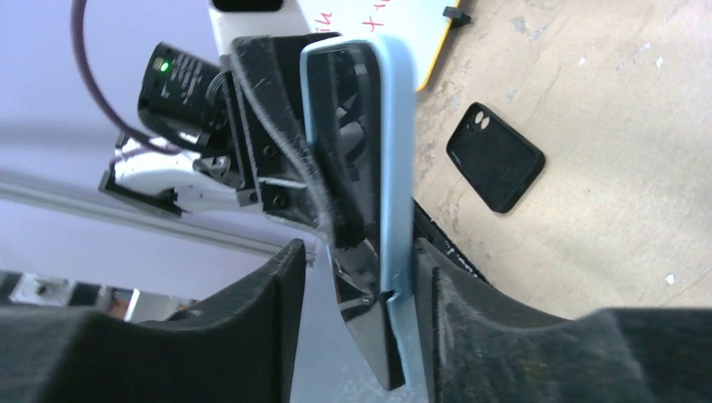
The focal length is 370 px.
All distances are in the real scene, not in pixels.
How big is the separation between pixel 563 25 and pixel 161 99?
37.9cm

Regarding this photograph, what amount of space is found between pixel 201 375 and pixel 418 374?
4.55 inches

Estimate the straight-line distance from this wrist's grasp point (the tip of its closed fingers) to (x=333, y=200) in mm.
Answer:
25

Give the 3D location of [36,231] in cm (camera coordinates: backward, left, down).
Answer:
(-72.8, 66.0, 4.8)

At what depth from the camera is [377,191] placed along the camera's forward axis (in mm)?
126

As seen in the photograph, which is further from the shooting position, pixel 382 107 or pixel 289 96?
pixel 289 96

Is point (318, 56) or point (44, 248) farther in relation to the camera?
point (44, 248)

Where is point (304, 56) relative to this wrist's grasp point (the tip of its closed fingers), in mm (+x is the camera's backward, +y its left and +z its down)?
(-8, 24, -81)

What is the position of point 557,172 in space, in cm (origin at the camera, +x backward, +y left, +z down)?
(-33.0, -17.8, -3.2)

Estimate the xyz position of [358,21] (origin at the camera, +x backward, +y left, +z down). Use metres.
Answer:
(-0.586, 0.007, -0.301)

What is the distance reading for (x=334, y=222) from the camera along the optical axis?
0.520 ft

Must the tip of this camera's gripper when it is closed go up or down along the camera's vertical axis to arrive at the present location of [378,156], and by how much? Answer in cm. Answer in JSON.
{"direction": "up", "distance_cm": 3.2}

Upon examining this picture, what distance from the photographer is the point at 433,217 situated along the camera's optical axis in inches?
19.25

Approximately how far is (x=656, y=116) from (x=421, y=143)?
328 millimetres

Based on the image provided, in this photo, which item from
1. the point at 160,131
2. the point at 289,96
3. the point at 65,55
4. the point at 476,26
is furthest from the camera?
the point at 65,55

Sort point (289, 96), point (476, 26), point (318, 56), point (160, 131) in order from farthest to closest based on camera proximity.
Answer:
1. point (476, 26)
2. point (160, 131)
3. point (289, 96)
4. point (318, 56)

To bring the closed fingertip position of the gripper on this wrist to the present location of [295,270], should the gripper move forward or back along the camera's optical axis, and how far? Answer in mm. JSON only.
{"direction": "back", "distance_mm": 30}

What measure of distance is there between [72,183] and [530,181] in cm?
80.3

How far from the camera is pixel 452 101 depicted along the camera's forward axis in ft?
1.70

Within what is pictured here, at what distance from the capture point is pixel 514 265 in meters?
0.35

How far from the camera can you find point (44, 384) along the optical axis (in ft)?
0.10

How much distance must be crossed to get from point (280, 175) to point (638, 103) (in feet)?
0.91

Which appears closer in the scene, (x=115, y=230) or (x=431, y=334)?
(x=431, y=334)

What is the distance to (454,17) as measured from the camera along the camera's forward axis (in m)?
0.52

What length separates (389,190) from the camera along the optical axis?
0.398 feet

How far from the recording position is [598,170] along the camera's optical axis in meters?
0.29

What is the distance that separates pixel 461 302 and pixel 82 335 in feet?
0.22
